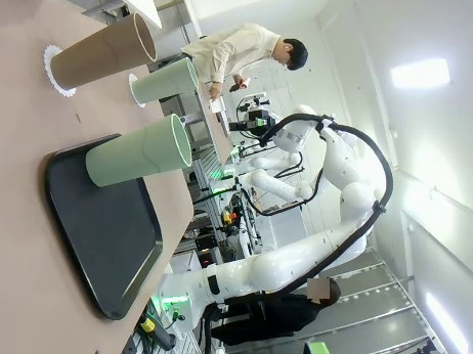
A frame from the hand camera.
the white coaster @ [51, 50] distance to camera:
0.53 m
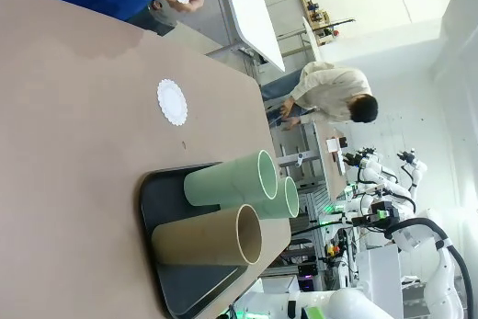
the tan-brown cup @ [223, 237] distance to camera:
0.44 m
